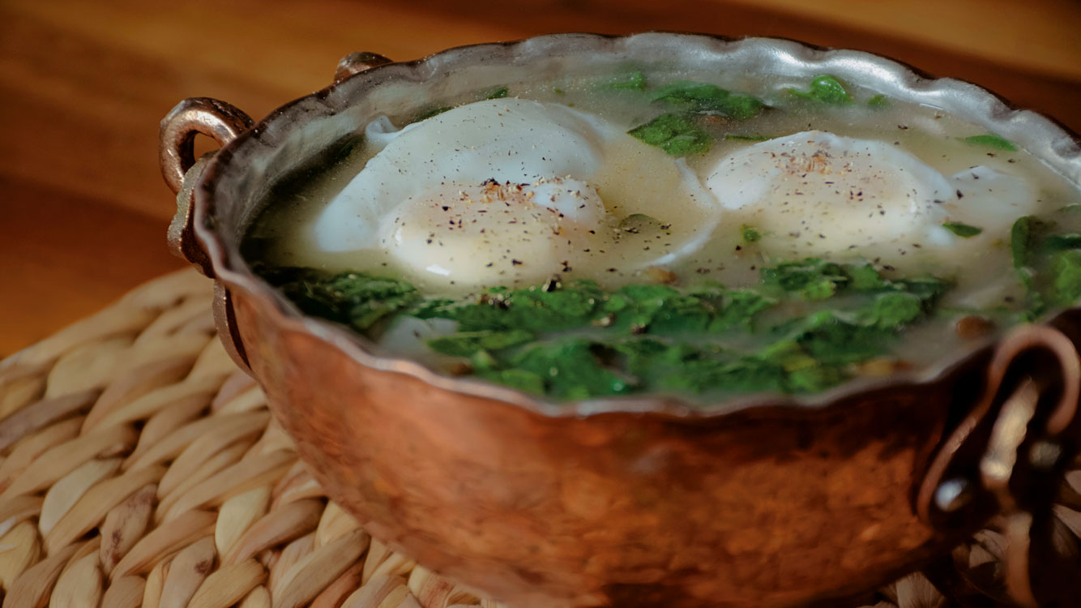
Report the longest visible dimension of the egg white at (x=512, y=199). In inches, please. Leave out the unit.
3.1
